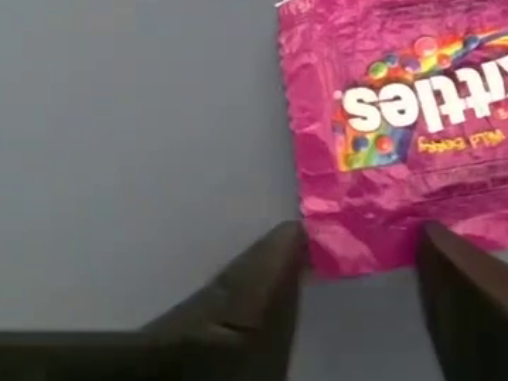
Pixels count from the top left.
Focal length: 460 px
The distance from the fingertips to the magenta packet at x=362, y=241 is 0.003m.
